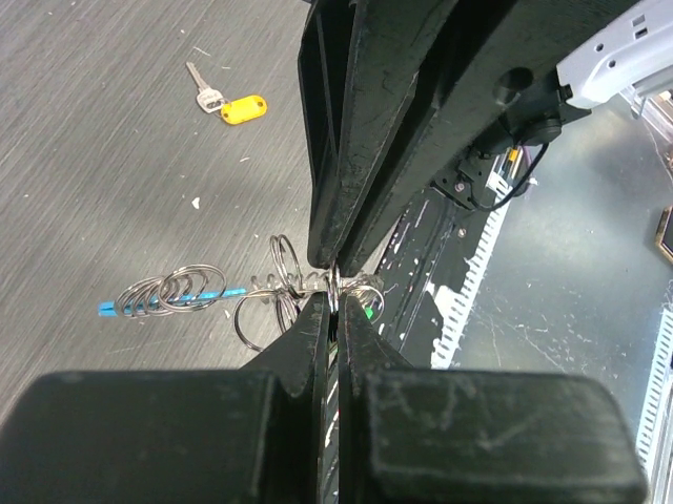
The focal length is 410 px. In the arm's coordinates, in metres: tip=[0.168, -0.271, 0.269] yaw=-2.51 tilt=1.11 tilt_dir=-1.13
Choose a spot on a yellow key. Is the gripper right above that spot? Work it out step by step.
Yellow key: pixel (240, 107)
Going straight down, the gripper lands at: (229, 319)
Error right in the picture ~ -0.004 m
Error up in the picture ~ 0.206 m
Picture right, in the arm's axes = (cos(yaw), sin(yaw)) = (cos(-2.51), sin(-2.51)) = (-0.807, -0.590)
Picture up, in the arm's axes = (-sin(yaw), cos(yaw)) = (0.590, -0.807)
Move = error right * picture right + error up * picture up = -0.004 * (-0.807, -0.590) + 0.206 * (0.590, -0.807) = (0.125, -0.164) m
Goal = tip + move = (0.168, -0.271) + (0.125, -0.164) = (0.293, -0.435) m
Length of the move = sqrt(0.125**2 + (-0.164)**2) = 0.206 m
Lined up (within 0.02 m)? 0.206 >= 0.02, so no
